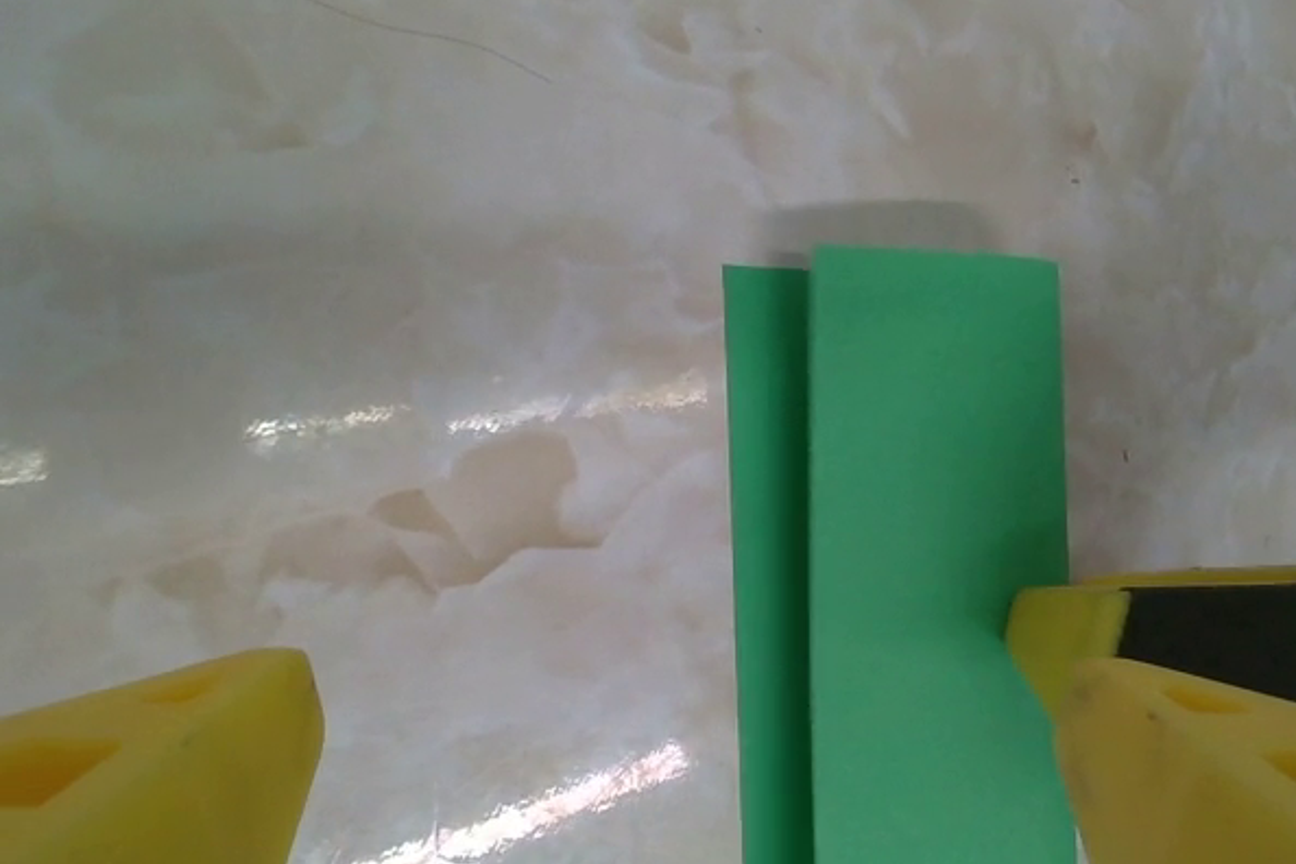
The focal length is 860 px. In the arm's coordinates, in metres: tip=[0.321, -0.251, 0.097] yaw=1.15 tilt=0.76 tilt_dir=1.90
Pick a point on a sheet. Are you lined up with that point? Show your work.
Sheet: at (928, 572)
Where the gripper would land, going straight down: (439, 576)
Offset right in the image ~ 0.108 m
Offset up in the image ~ -0.006 m
Image right, in the arm's axes = (cos(yaw), sin(yaw)) = (cos(1.15), sin(1.15)) = (0.408, 0.913)
Image up, in the arm's axes = (-sin(yaw), cos(yaw)) = (-0.913, 0.408)
Move = offset right * image right + offset up * image up = 0.108 * (0.408, 0.913) + (-0.006) * (-0.913, 0.408) = (0.050, 0.096) m
New position = tip + move = (0.321, -0.251) + (0.050, 0.096) = (0.371, -0.155) m
Distance to move = sqrt(0.050**2 + 0.096**2) = 0.108 m
Lined up (within 0.02 m)? 0.108 >= 0.02, so no
